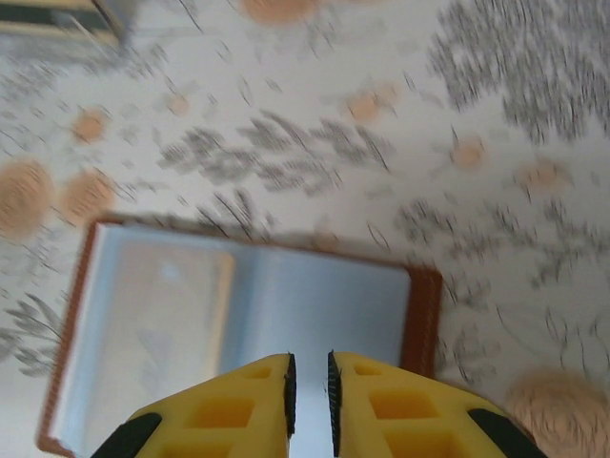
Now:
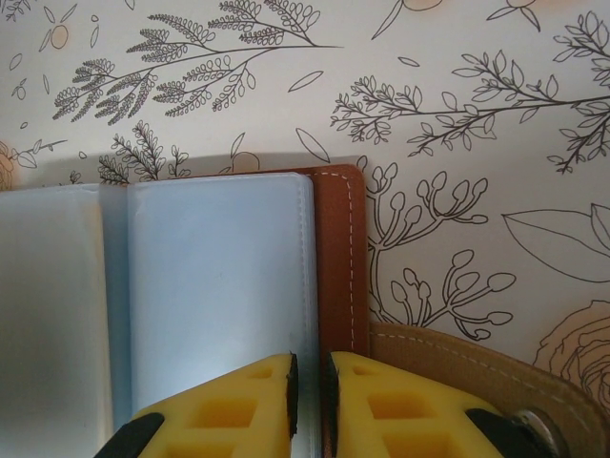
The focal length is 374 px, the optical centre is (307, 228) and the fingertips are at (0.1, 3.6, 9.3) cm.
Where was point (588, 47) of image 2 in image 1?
[554, 216]
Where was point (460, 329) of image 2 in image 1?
[462, 376]
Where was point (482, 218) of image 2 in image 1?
[484, 306]
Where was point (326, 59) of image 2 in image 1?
[395, 181]
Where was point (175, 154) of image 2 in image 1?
[270, 221]
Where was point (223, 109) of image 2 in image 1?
[315, 196]
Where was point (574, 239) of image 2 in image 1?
[536, 329]
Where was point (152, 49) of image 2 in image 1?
[260, 136]
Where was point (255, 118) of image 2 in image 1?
[339, 209]
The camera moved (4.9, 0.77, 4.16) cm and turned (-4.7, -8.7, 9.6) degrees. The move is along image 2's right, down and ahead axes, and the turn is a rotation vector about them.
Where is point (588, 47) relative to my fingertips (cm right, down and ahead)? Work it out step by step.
Match in image 1: (554, 216)
Lens distortion: small
With the camera's turn undone = (554, 216) rotated by (4.7, 8.7, -9.6) degrees = (640, 130)
Parallax in y = 130 − 47 = 83 px
Pixels from centre = 130 − 228 = -98 px
Depth = (focal length × move down − pixels from centre × move ahead) ÷ parallax = (374 × 0.77 − (-98) × 4.16) ÷ 83 = (287.98 − (-407.68)) ÷ 83 = 695.66 ÷ 83 = 8.4 cm
Right of the camera = (x − centre x) × depth ÷ focal length = (588 − 307) × 8.4 ÷ 374 = 6.3 cm
Down from the camera = (y − centre y) × depth ÷ focal length = (47 − 228) × 8.4 ÷ 374 = -4.1 cm
Offset = (right, down, depth) − fingertips = (6.3, -4.1, 8.4) − (0.1, 3.6, 9.3) = (6.2, -7.7, -0.9) cm
Between the fingers? no
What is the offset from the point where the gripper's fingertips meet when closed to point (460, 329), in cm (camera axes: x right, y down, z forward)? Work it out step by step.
Match in image 1: (462, 376)
Lens distortion: small
With the camera's turn undone = (462, 376) rotated by (4.7, 8.7, -9.6) degrees = (550, 318)
Parallax in x = 550 − 460 = 90 px
Pixels from centre = 550 − 307 = 243 px
Depth = (focal length × move right − pixels from centre × move ahead) ÷ parallax = (374 × 4.9 − 243 × 4.16) ÷ 90 = (1832.6 − 1010.88) ÷ 90 = 821.72 ÷ 90 = 9.1 cm
Right of the camera = (x − centre x) × depth ÷ focal length = (460 − 307) × 9.1 ÷ 374 = 3.7 cm
Down from the camera = (y − centre y) × depth ÷ focal length = (329 − 228) × 9.1 ÷ 374 = 2.5 cm
Offset = (right, down, depth) − fingertips = (3.7, 2.5, 9.1) − (0.1, 3.6, 9.3) = (3.6, -1.1, -0.2) cm
Between the fingers? maybe
